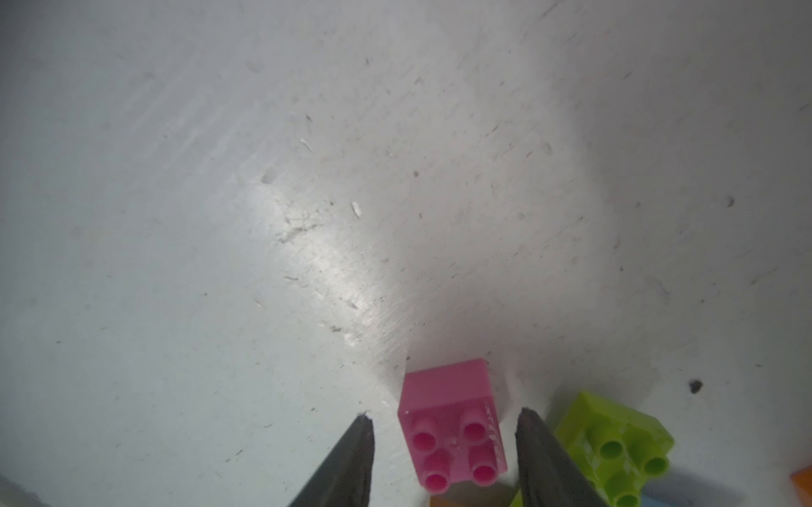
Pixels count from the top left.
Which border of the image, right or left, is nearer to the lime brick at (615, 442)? right
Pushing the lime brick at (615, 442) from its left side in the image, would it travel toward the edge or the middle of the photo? the edge
